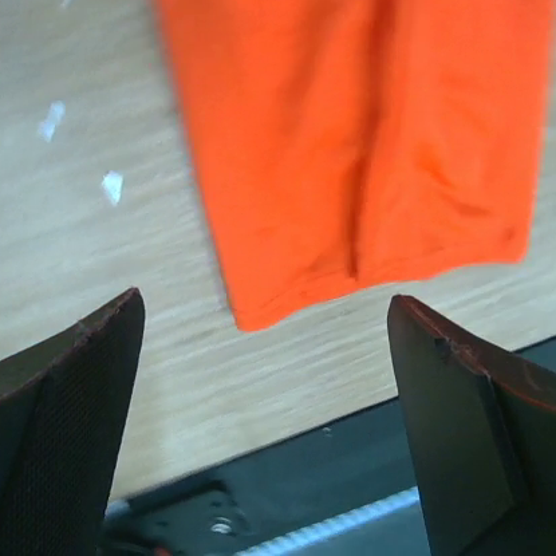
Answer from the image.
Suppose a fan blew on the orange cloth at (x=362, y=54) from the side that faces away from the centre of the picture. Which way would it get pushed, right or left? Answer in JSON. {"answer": "left"}
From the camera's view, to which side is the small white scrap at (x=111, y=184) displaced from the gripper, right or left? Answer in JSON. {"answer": "left"}
